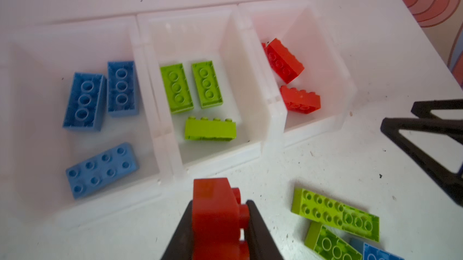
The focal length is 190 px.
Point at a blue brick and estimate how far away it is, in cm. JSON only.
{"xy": [100, 170], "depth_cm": 20.0}
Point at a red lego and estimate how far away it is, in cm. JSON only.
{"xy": [219, 215], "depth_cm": 7.3}
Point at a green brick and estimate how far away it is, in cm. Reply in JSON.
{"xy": [320, 209], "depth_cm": 24.5}
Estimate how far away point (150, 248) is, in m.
0.209
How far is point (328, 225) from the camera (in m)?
0.242
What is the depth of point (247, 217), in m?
0.077
